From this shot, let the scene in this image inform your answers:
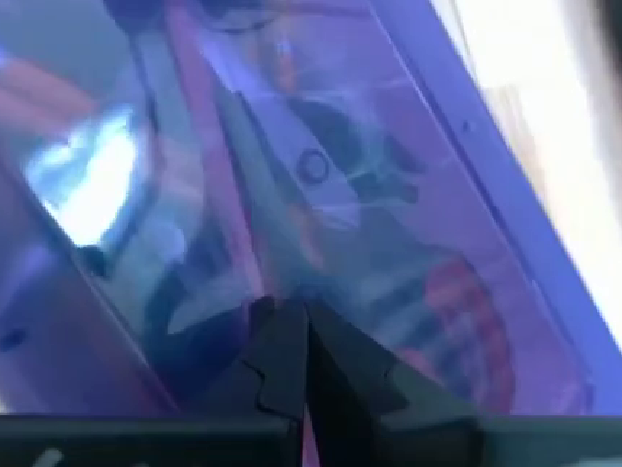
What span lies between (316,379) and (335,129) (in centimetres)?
5.8

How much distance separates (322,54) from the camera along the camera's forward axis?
11.2cm

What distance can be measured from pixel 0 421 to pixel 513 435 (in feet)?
0.126

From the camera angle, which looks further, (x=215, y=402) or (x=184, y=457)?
(x=215, y=402)

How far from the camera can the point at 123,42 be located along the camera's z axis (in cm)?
9.3

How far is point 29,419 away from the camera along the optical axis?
33 millimetres

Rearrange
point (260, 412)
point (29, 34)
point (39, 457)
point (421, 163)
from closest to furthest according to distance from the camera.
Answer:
point (39, 457) < point (260, 412) < point (29, 34) < point (421, 163)

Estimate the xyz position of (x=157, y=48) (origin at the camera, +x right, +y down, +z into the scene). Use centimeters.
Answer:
(-3.3, -3.9, 9.7)

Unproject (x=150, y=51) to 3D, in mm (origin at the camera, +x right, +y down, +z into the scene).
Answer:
(-34, -38, 96)

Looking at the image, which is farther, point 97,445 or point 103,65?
point 103,65

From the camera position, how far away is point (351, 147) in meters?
0.116

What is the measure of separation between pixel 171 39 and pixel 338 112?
0.042 meters

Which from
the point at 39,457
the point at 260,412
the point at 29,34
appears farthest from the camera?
the point at 29,34

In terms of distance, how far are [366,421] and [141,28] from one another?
0.283ft

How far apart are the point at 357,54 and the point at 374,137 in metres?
0.020

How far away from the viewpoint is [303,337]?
8.5 centimetres

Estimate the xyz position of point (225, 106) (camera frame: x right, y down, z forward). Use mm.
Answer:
(-19, -28, 103)

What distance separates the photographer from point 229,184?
10.3cm

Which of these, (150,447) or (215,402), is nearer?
(150,447)

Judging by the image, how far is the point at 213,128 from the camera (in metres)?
0.102

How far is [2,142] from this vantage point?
0.270ft

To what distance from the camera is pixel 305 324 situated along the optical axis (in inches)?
3.59

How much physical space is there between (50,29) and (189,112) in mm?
31
